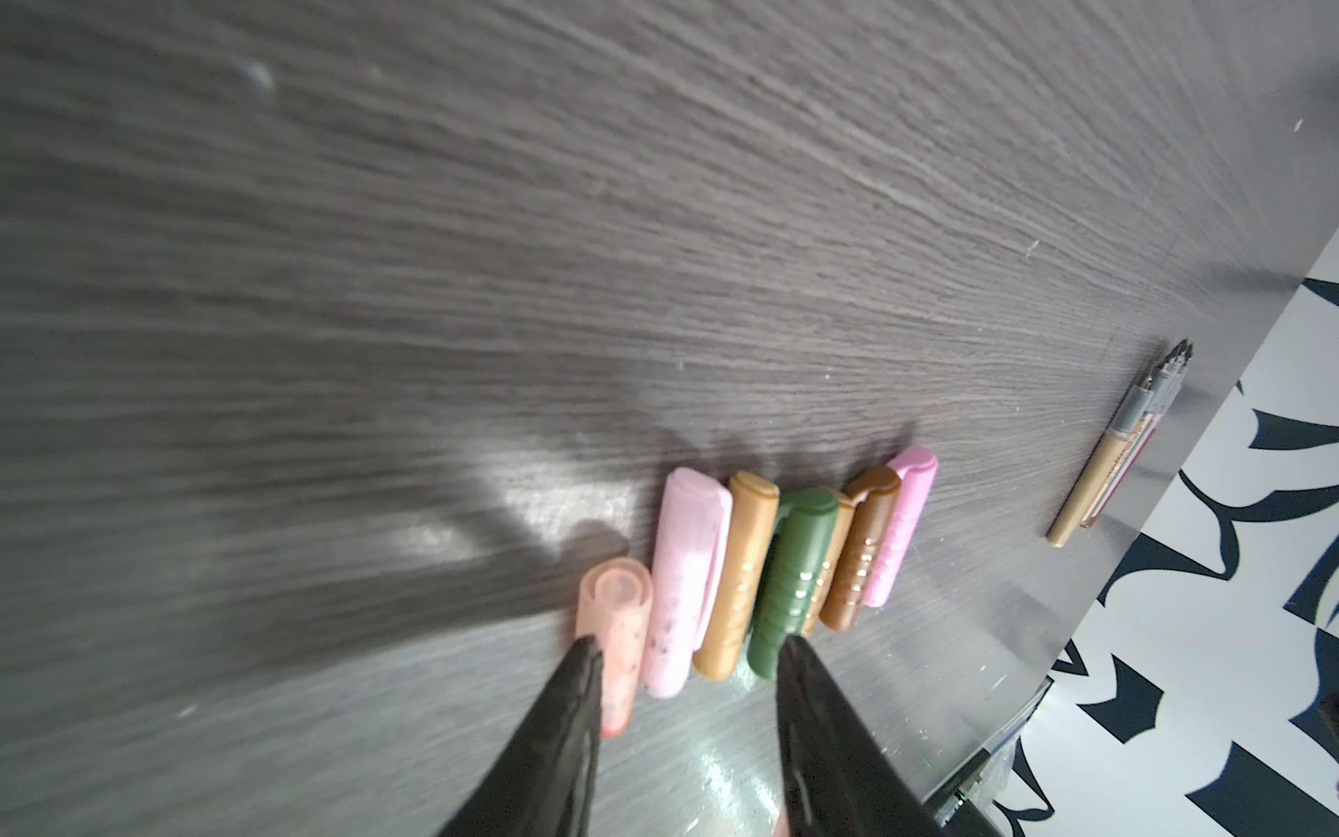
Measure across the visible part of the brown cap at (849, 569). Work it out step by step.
Physical size ~ 5.8 cm
Endpoints: (833, 629), (879, 466)
Size in the image = sqrt((879 - 833)**2 + (629 - 466)**2) = 169 px
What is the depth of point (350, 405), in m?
0.065
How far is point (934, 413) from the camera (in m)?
0.161
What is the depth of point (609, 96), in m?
0.067
